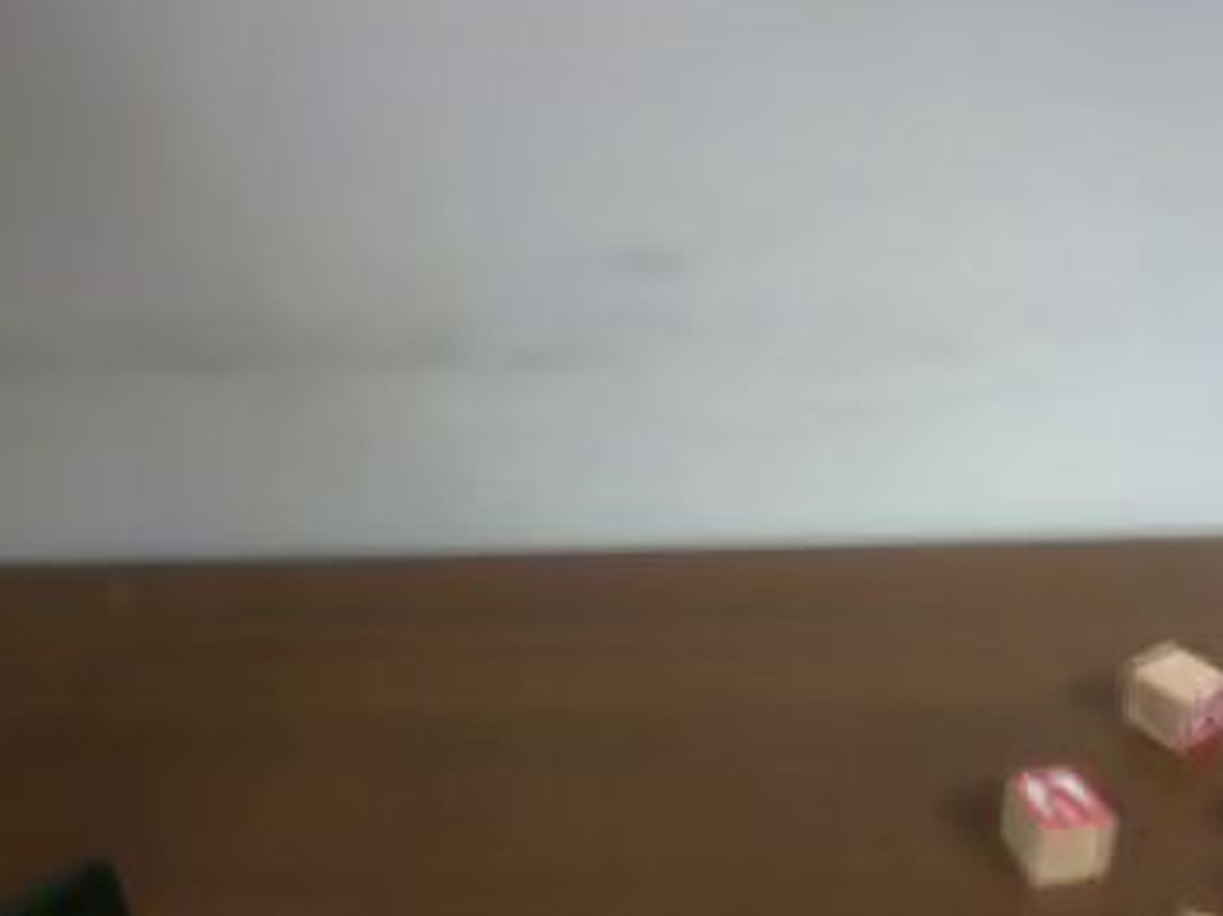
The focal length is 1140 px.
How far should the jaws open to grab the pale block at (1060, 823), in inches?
1.7 in.
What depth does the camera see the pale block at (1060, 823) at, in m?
0.430 m.
